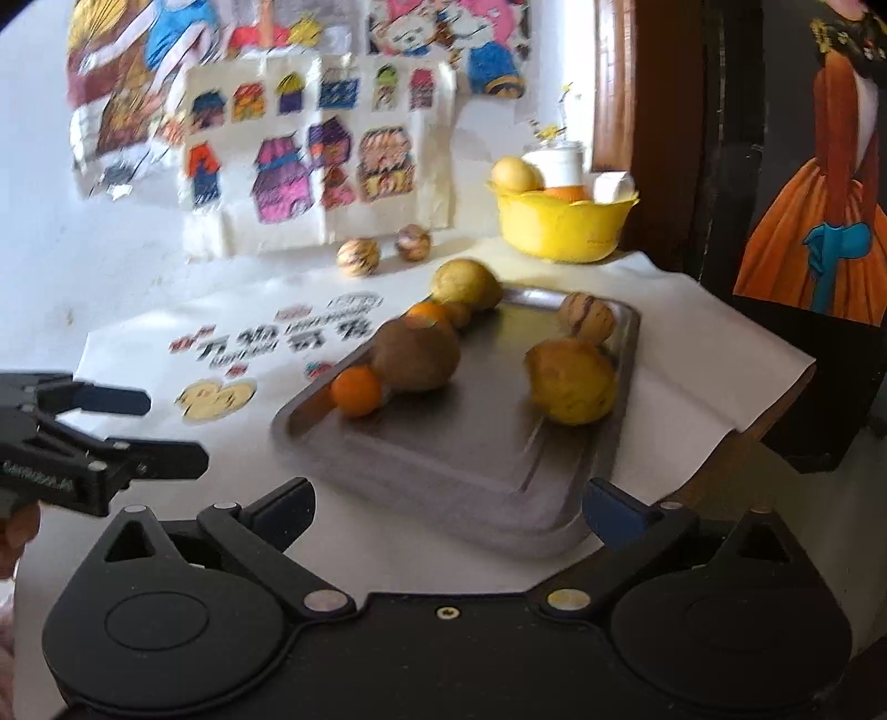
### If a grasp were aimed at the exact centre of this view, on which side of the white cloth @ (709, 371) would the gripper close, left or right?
Left.

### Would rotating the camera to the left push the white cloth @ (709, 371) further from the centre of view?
Yes.

